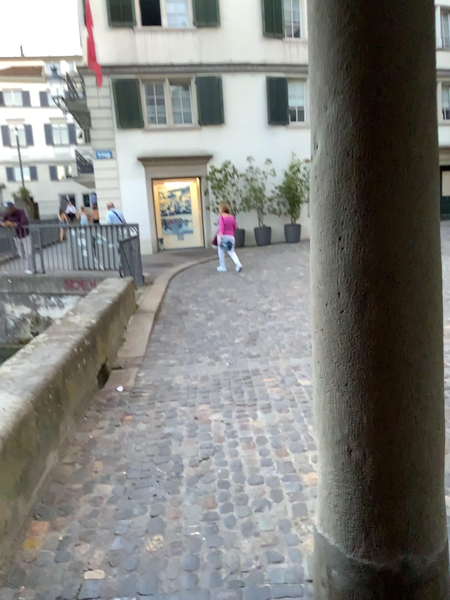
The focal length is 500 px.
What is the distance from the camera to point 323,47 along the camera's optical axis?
1315 millimetres

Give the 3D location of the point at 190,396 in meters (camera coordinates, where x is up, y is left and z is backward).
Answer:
(-0.86, 0.28, -4.14)

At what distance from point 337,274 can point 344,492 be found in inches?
25.7

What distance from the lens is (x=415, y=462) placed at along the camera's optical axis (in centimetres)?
141

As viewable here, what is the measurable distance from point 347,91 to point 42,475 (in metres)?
2.57

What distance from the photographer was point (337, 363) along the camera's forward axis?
1428 mm

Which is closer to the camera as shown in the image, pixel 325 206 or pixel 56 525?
pixel 325 206

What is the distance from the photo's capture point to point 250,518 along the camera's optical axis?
94.6 inches

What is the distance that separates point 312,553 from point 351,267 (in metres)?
1.07

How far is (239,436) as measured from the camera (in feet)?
10.9

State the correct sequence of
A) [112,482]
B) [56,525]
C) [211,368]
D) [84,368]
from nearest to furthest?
[56,525] < [112,482] < [84,368] < [211,368]

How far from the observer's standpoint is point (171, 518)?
8.05 feet

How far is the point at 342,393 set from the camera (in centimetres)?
144

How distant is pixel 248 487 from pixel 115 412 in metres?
1.60

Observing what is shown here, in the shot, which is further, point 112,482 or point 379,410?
point 112,482

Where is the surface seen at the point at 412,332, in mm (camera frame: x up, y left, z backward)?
(-108, -514, -1354)

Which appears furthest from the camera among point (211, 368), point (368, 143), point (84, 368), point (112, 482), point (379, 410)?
point (211, 368)

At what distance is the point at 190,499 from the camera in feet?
8.55

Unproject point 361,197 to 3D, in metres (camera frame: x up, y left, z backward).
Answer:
(0.25, -0.36, -1.31)

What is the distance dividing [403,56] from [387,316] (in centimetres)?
66

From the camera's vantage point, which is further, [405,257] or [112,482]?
[112,482]

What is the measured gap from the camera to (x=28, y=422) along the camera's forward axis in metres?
2.63

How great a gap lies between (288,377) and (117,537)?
88.3 inches
